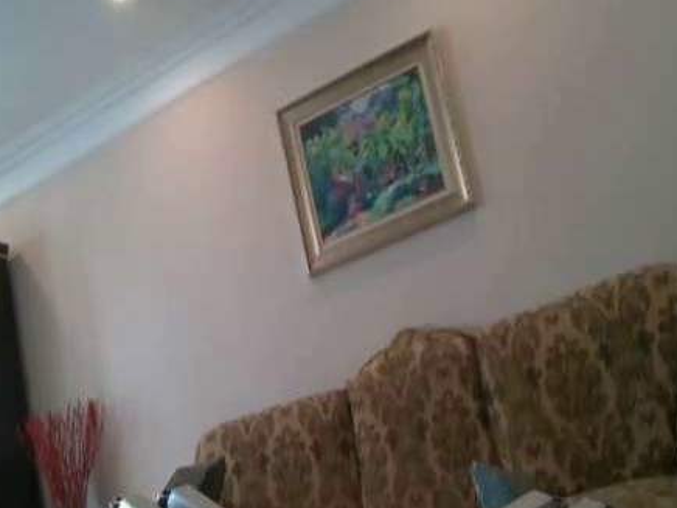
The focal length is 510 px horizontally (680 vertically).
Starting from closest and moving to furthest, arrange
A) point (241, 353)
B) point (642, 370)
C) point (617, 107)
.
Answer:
point (642, 370), point (617, 107), point (241, 353)

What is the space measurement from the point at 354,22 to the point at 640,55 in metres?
1.234

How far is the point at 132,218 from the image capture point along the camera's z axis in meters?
2.749

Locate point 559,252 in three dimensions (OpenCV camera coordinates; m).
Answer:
(0.923, -0.001, 2.161)

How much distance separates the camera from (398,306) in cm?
231.4

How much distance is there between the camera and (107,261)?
2766 mm

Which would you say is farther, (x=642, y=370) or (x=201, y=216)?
(x=201, y=216)

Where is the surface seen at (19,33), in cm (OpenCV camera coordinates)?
(-149.2, -77.0, 235.0)

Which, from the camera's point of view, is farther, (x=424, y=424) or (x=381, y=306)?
(x=381, y=306)

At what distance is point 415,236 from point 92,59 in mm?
1811

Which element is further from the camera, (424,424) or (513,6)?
(513,6)

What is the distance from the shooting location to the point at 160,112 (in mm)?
2772

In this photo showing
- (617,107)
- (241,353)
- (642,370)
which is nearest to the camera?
(642,370)

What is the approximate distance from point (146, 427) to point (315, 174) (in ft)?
4.360

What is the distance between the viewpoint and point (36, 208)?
295.3cm

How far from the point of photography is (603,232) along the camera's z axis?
2.126 m

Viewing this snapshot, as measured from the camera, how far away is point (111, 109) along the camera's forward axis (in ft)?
9.329

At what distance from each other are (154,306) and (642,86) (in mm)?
2385

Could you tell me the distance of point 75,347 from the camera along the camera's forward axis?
9.067ft

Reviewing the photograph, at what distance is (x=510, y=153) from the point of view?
2265mm

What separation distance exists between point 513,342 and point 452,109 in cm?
87.3

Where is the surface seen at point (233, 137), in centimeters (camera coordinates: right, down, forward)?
(-54.3, -44.7, 262.8)

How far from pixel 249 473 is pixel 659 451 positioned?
1494mm
